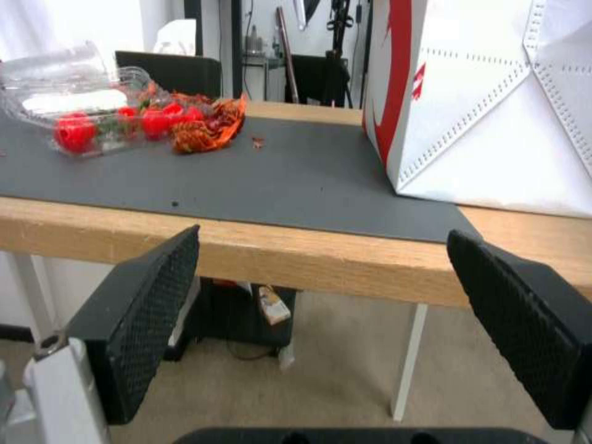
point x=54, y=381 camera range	6.1 centimeters
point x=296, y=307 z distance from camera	143.0 centimeters
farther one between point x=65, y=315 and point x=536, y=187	Point x=65, y=315
